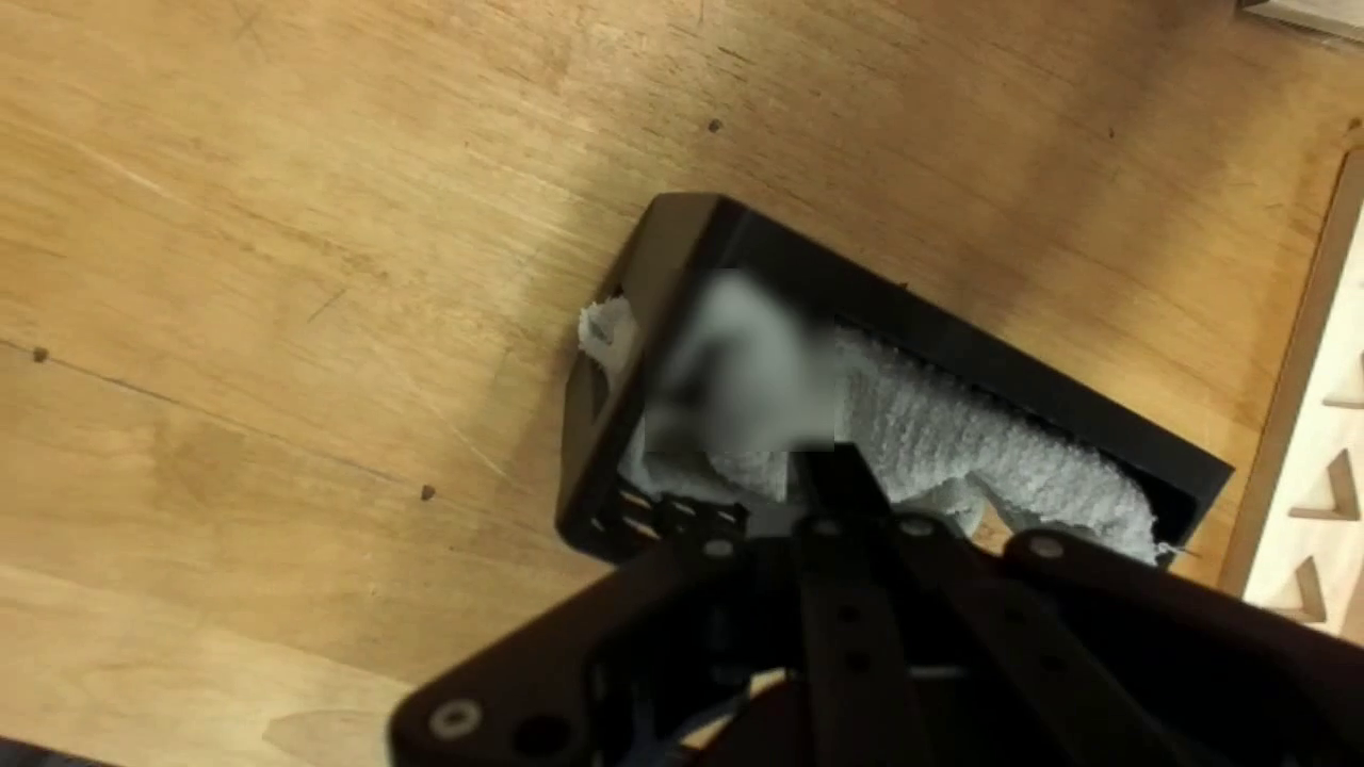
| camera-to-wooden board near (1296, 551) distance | 335 millimetres |
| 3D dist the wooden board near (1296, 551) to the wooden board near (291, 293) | 415 millimetres |
